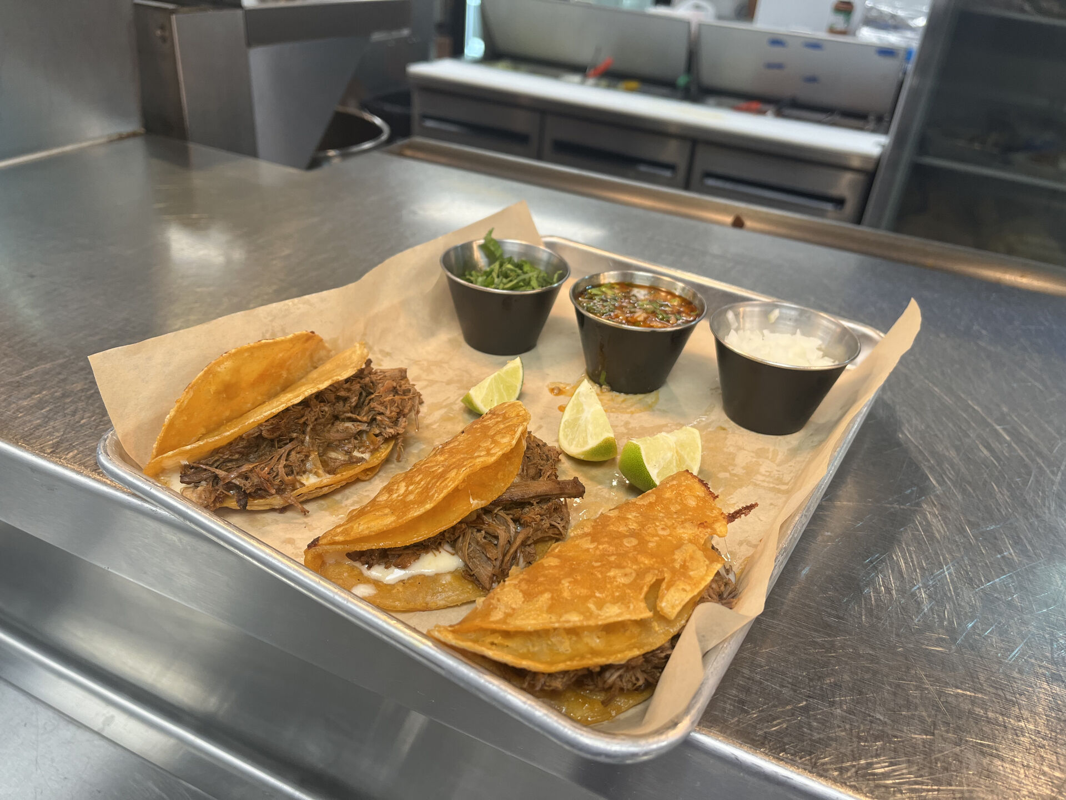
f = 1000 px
3D dist the black ramekin cup located at column 773, row 380 to the lime wedge located at column 586, row 426: 98 mm
depth of the aluminum serving tray located at column 449, row 658: 354 mm
camera proximity the lime wedge located at column 586, row 426 vs point column 441, row 656: Point column 441, row 656
the black ramekin cup located at column 773, row 380 camera depth: 503 mm
point column 58, row 622 z distance from camera: 535 mm
point column 298, row 436 depth from viewpoint: 473 mm
Distance (the aluminum serving tray located at column 449, row 658, point column 65, row 446): 218 mm
distance between point column 441, row 656 and point column 58, row 622: 287 mm
